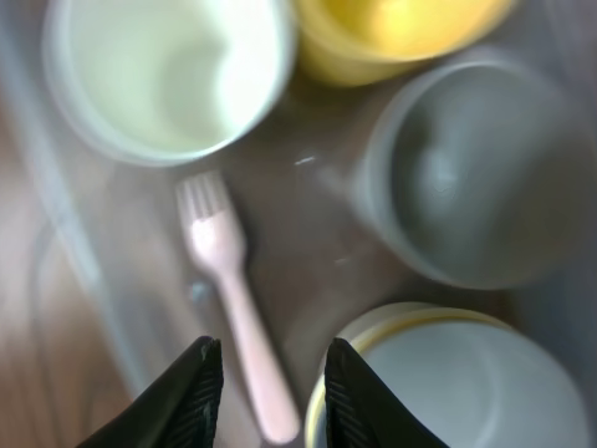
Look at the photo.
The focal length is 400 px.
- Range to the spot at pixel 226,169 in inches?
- about 8.7 inches
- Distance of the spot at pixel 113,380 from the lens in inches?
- about 9.0 inches
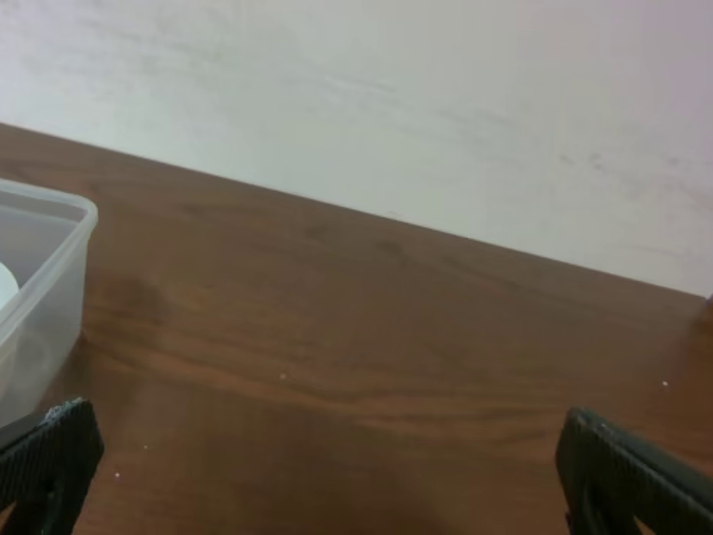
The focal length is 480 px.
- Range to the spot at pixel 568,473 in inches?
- about 3.7 inches
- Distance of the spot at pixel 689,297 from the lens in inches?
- about 26.2 inches
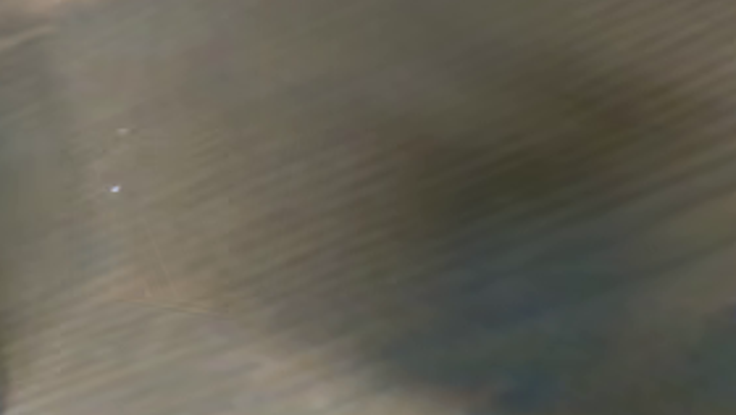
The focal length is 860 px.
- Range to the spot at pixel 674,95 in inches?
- about 10.2 inches
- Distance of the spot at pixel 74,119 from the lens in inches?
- about 11.9 inches
